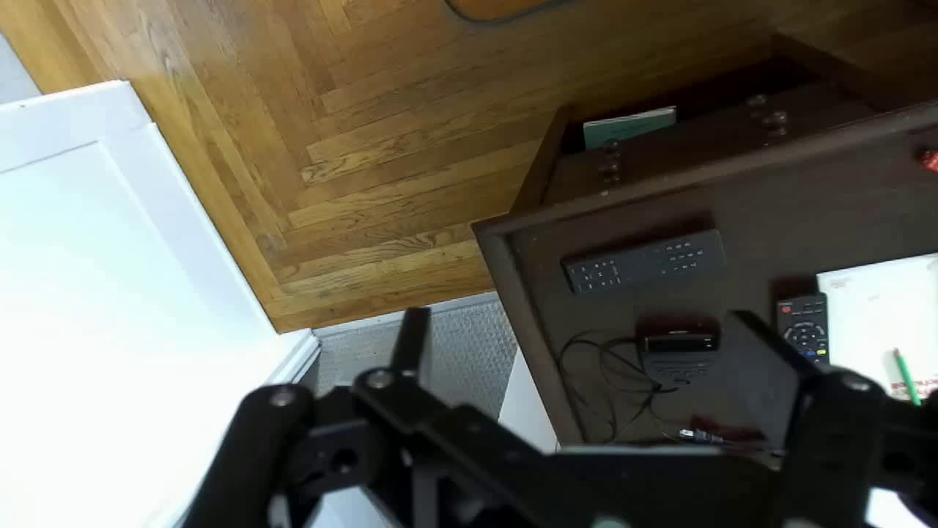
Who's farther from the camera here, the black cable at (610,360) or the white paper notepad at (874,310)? the black cable
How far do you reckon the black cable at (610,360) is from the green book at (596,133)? approx. 47.2 cm
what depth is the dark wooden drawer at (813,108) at approx. 60.9 cm
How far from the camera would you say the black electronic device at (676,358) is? approx. 64.2 cm
